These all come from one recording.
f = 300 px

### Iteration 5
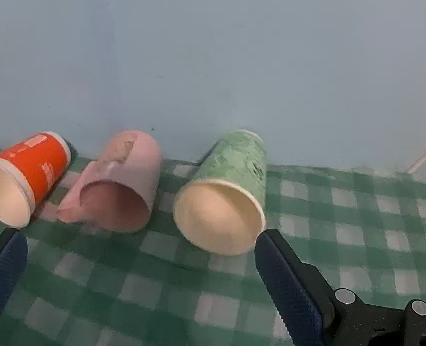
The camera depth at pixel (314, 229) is 324mm.
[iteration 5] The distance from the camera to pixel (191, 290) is 259mm.
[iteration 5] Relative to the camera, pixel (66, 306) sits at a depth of 227mm.

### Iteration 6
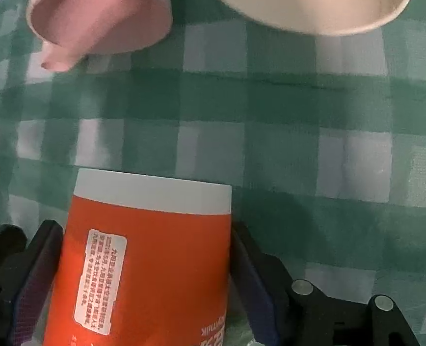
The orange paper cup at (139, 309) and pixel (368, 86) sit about 127mm from each other.
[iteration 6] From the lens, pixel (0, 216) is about 204mm away.
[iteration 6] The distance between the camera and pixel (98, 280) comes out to 80mm.

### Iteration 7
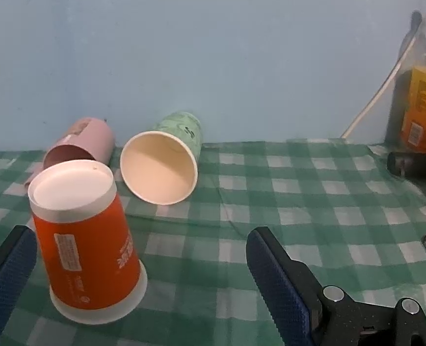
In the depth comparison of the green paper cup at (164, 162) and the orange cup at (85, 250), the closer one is the orange cup.
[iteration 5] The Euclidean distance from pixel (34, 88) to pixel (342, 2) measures 386mm.
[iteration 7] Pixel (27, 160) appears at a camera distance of 401mm.
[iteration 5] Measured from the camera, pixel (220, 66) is 317mm away.
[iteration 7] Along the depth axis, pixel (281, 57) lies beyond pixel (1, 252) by 320mm.
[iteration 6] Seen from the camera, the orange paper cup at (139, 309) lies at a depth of 79mm.
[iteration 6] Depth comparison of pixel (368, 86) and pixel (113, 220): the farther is pixel (368, 86).
